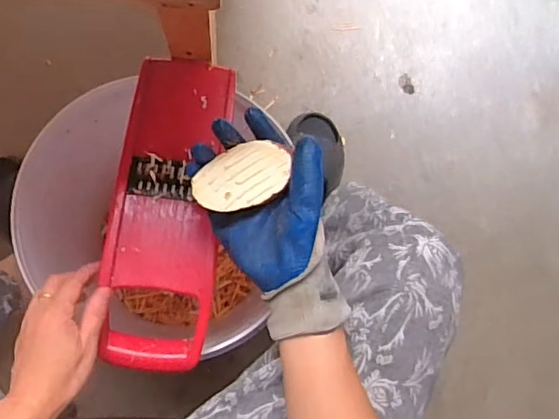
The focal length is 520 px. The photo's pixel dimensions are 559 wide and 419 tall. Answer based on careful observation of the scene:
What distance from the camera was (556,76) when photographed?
975mm

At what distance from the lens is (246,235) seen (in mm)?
444

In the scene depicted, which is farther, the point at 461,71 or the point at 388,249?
the point at 461,71

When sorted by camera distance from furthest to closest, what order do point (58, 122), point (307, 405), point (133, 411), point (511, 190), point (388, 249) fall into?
point (511, 190)
point (133, 411)
point (58, 122)
point (388, 249)
point (307, 405)

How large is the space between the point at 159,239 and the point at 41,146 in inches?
6.85

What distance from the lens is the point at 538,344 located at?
2.895 ft

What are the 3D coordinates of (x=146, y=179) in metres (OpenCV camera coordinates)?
(-0.132, -0.031, 0.508)

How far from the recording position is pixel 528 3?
0.977 m

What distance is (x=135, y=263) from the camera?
0.490 meters

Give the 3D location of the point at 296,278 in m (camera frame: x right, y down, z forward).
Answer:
(0.013, 0.055, 0.430)

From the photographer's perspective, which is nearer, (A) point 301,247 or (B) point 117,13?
(A) point 301,247

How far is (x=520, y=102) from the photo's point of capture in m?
0.953

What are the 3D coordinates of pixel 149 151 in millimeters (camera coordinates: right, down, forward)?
(-131, -58, 513)

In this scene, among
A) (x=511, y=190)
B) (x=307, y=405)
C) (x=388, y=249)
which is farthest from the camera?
(x=511, y=190)

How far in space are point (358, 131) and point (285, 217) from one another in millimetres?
541

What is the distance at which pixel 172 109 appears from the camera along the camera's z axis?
52.5cm

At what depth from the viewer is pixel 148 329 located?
775 millimetres

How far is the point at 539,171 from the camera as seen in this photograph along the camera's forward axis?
953 mm

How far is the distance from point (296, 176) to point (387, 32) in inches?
24.57

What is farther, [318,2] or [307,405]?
[318,2]

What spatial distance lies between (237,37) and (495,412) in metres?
0.756

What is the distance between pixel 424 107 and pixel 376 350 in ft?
1.951

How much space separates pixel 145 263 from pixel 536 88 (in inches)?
31.38
